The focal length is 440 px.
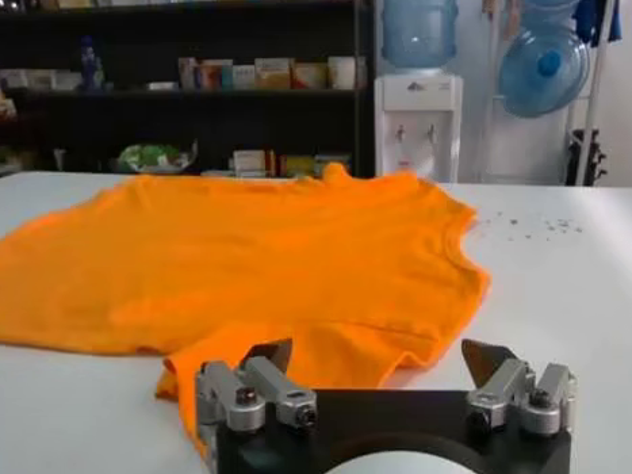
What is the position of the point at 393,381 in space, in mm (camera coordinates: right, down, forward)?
(50, 93, 280)

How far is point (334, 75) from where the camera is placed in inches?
66.02

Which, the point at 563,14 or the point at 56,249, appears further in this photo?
the point at 563,14

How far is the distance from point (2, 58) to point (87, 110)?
47.4cm

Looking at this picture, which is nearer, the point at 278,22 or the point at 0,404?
the point at 0,404

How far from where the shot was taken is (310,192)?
638 millimetres

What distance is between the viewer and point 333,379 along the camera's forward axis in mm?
284

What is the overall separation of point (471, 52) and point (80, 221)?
1522 mm

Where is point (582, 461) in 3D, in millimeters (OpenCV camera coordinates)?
(136, 114, 212)

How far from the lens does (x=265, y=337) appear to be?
317 mm

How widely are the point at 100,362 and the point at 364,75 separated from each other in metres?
1.59

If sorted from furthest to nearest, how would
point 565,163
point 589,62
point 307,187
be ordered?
point 565,163 → point 589,62 → point 307,187

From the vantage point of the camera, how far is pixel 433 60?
151.8 cm

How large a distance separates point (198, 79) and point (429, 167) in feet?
3.61

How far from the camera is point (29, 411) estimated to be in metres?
0.29

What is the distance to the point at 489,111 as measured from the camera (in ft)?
4.91

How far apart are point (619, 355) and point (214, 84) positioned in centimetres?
196.9

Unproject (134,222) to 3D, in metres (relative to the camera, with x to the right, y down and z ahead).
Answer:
(-0.225, -0.018, 0.577)

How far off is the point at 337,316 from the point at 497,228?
0.24m

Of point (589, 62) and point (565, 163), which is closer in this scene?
point (589, 62)

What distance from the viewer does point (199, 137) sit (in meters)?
2.15

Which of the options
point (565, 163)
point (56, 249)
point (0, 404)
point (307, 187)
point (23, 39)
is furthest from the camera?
point (23, 39)

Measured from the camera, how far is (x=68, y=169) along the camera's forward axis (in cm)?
215.6
